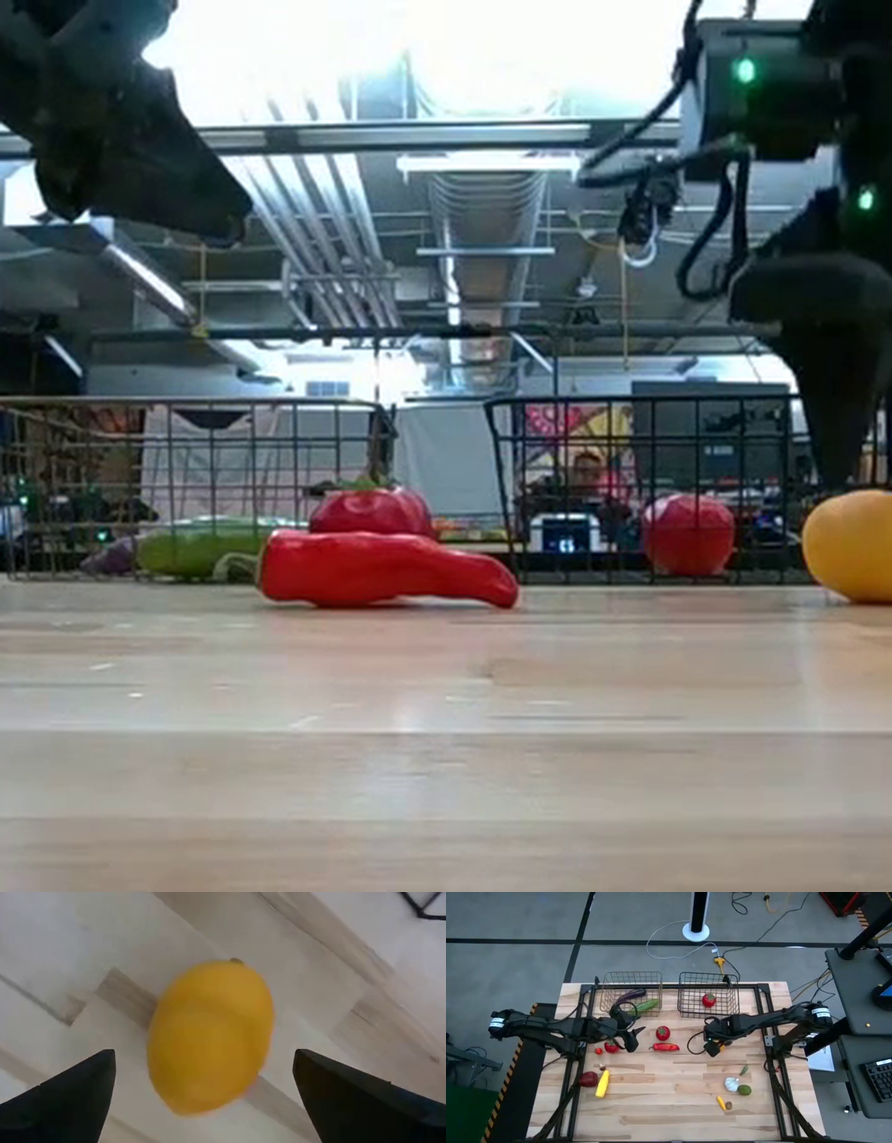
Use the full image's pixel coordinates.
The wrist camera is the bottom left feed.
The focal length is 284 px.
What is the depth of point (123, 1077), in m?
0.170
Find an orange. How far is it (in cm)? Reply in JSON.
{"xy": [208, 1035], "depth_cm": 11.4}
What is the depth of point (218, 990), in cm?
11.7
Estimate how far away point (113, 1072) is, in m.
0.104
